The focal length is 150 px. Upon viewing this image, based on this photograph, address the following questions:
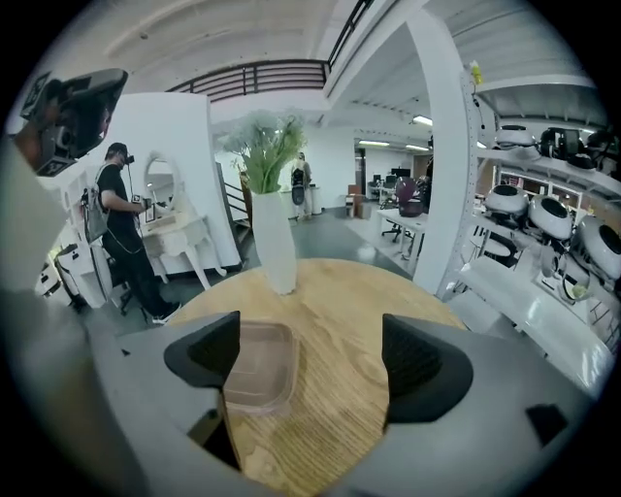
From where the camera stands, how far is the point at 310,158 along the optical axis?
3.675 m

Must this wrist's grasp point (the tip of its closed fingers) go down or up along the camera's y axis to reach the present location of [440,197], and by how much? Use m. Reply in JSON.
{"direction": "up", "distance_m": 0.391}

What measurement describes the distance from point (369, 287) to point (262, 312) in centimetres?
22.8

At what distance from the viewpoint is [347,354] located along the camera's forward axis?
0.180 meters

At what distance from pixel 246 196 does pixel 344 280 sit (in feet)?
9.498

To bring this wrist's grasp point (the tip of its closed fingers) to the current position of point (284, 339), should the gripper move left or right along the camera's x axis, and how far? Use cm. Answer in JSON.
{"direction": "left", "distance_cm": 3.3}

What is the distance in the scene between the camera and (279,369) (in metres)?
0.165

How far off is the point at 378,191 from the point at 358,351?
719.4 cm

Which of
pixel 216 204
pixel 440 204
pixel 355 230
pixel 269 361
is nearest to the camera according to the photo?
pixel 269 361

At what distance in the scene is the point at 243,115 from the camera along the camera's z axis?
2.067 metres

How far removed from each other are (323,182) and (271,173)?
13.617 feet

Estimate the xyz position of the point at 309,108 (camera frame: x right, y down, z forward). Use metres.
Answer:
(-0.039, -2.609, 2.191)

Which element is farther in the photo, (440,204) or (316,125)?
(316,125)

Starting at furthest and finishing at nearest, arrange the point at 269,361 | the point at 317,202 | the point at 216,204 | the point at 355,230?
the point at 317,202, the point at 355,230, the point at 216,204, the point at 269,361

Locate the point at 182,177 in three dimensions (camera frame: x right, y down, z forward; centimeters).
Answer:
(-133.3, -70.4, 115.0)

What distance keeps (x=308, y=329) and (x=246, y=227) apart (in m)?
3.160

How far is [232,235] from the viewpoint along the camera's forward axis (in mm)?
1594

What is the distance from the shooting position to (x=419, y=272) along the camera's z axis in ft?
3.609

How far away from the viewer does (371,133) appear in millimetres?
4196

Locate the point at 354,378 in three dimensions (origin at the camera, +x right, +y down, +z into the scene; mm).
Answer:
(57, 175, 148)

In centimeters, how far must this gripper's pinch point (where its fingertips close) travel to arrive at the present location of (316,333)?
14.5

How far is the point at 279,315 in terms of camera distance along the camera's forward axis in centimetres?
25.6

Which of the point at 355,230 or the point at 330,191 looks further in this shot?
the point at 330,191

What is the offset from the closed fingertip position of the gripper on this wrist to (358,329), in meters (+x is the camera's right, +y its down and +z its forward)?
(0.085, 0.087, 0.108)

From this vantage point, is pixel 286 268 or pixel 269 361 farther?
pixel 286 268

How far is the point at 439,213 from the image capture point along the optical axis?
85.6 cm

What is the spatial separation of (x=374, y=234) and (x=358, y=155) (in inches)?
174.92
